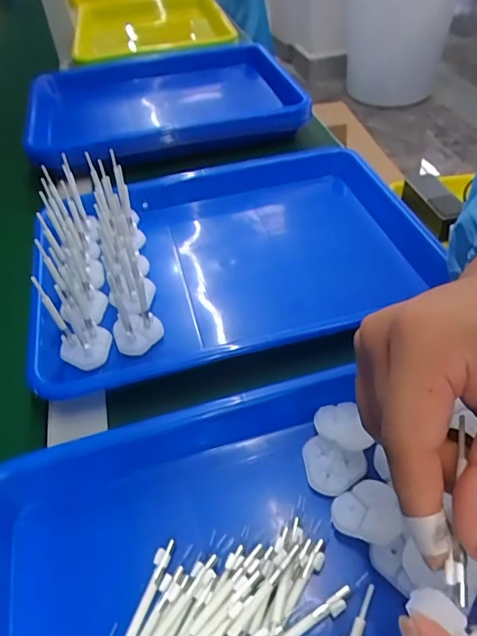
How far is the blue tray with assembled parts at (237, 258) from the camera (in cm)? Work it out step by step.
Opposite edges: (26, 353), (442, 247)
True size ≈ 37.6 cm
Apparent size = √((442 − 26)² + (353 − 247)²) = 429 px
Focal length ≈ 490 px
Distance from the camera = focal length × true size ÷ apparent size = 490 × 37.6 ÷ 429 = 42.9 cm
